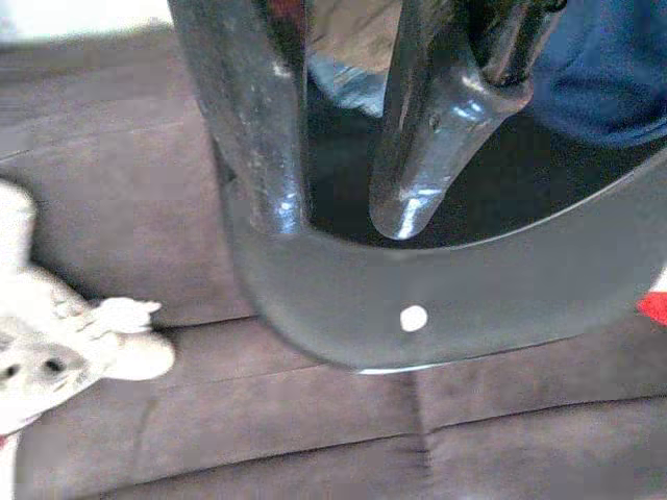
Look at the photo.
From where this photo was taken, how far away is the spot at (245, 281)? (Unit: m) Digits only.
0.303
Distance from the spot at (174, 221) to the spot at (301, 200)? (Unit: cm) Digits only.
55.1
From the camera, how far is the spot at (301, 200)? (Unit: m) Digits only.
0.083
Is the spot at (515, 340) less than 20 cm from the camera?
No.
